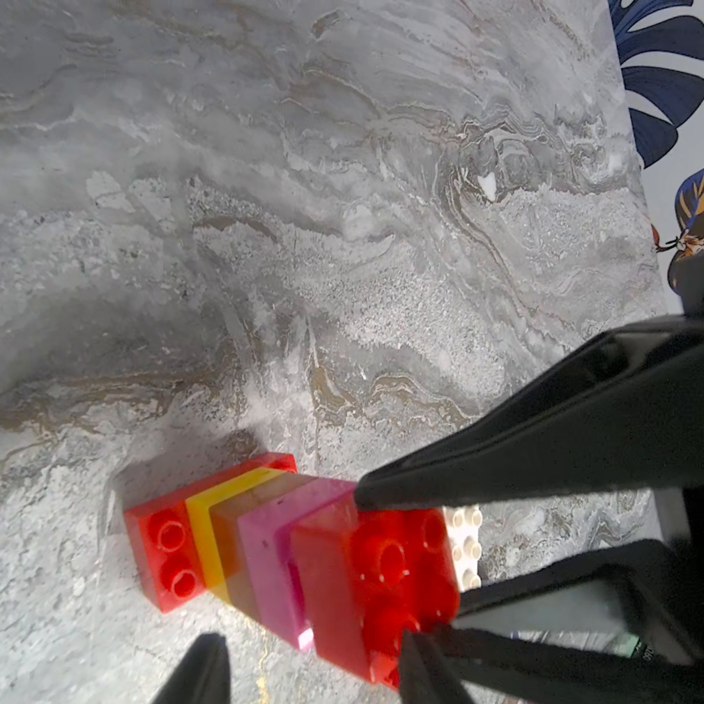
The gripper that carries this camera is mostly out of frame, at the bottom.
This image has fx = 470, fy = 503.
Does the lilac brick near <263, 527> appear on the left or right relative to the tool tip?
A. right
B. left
B

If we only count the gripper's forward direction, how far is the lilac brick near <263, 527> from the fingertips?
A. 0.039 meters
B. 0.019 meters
A

